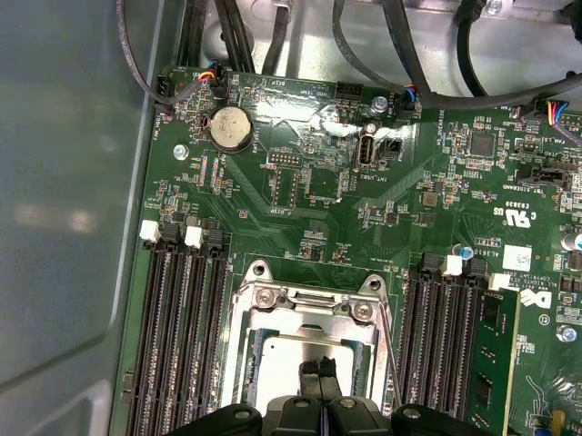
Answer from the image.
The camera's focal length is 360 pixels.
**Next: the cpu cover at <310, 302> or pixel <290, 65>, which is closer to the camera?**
The cpu cover at <310, 302>

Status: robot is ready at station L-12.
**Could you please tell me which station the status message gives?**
The status message gives station L-12.

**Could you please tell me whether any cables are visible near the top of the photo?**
Yes, several dark cables run along the top.

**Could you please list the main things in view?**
Circuit board, CPU socket, memory slots, coin battery, cables, black gripper

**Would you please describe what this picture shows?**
A black gripper is positioned over the metal-framed processor socket of a green computer board inside a metal case, with memory slots on both sides and dark cables along the top.

